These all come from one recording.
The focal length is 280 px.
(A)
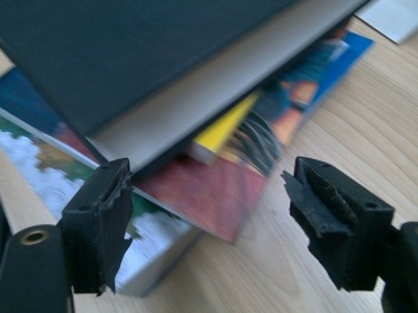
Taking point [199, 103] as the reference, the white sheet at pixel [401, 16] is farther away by 15.8cm.
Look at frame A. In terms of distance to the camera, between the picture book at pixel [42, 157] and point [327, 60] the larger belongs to point [327, 60].
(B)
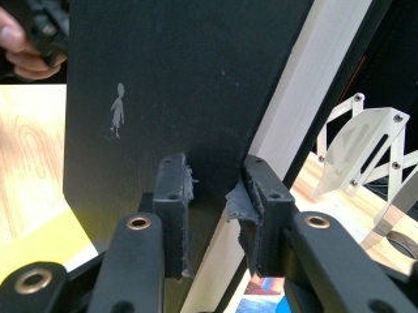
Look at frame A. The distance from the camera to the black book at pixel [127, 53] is 13.4cm.
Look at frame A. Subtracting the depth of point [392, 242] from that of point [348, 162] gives 13.4cm.
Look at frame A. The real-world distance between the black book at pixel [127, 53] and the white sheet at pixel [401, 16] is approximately 29.5cm.
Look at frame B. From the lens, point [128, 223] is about 6.6cm away.
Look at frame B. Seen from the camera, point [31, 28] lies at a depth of 19.9cm.
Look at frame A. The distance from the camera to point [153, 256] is 12.6cm.
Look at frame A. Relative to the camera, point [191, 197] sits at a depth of 12.9cm.
